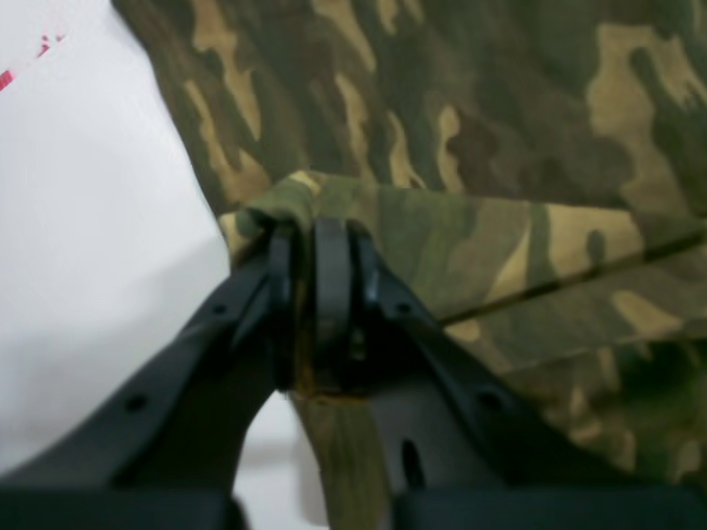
Prompt: does the camera sit more than 400 millimetres from the surface at (306, 90)
Response: no

Prompt: does the camera sit more than 110 millimetres from the surface at (698, 82)
Response: yes

Prompt: does the camera sit more than 100 millimetres from the surface at (546, 137)
Response: yes

Prompt: does the camera sit more than 70 millimetres from the surface at (554, 235)
Response: yes

Prompt: does the camera sit more than 400 millimetres from the surface at (513, 185)
Response: no

